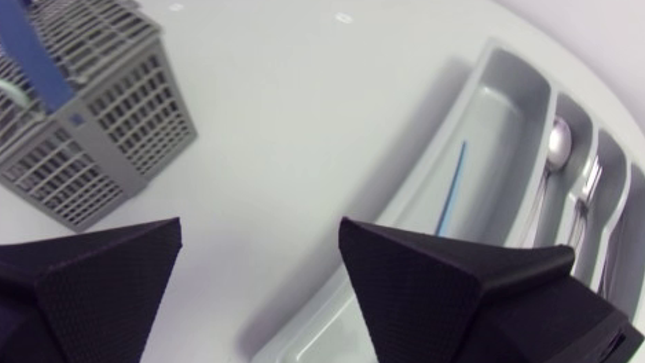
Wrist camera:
the camera and the basket at (x=84, y=139) less than 24 centimetres apart?
Answer:
yes
Find the depth of pixel (x=329, y=193). Roughly is fine. Don't use digits.
Answer:
twenty-four centimetres
For this image, determine the depth of pixel (x=449, y=98). Roughly is fine. Don't use digits.
Answer:
thirty centimetres
Tell me how far into the scene pixel (x=294, y=326) sits, measured from the camera. Roughly is fine. Don't use digits.
Answer:
sixteen centimetres
At what distance from the camera does pixel (x=344, y=200) appear? Roughly is fine. Don't use digits.
Answer:
twenty-four centimetres
